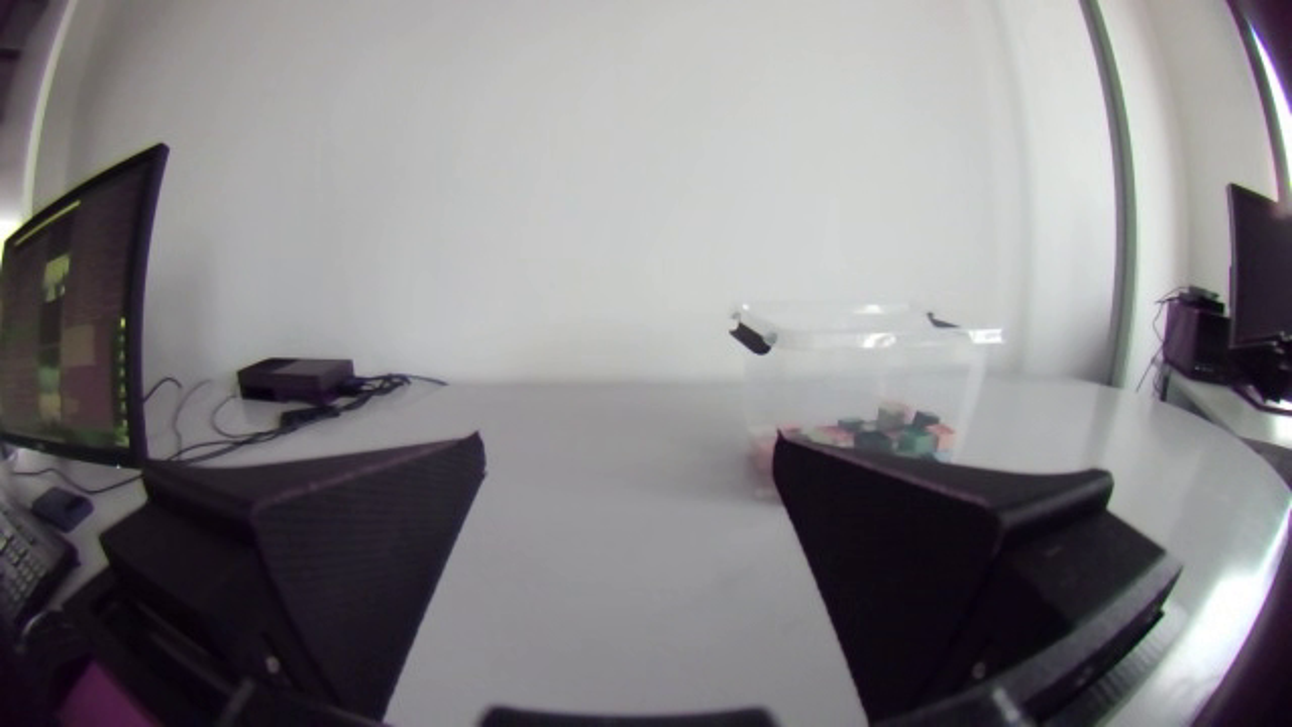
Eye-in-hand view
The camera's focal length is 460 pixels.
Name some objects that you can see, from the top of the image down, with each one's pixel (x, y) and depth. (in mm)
clear plastic bin: [899, 378]; 371 mm
small colored block: [889, 417]; 386 mm
small colored block: [917, 443]; 401 mm

